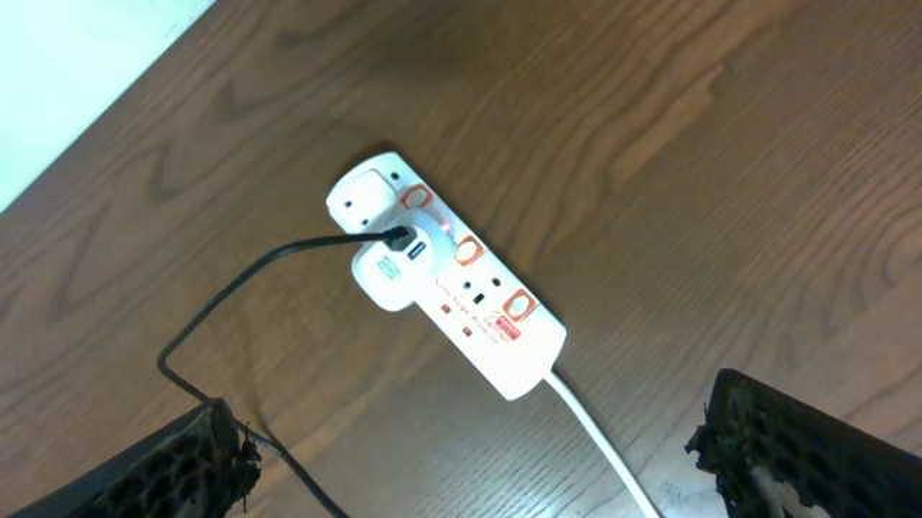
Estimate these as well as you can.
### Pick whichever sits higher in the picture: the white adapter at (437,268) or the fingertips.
the white adapter at (437,268)

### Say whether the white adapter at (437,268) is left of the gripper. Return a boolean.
true

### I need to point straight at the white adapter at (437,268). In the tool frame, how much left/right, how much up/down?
15 mm left; 67 mm down

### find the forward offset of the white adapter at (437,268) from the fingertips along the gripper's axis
212 mm

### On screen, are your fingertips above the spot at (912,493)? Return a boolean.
true

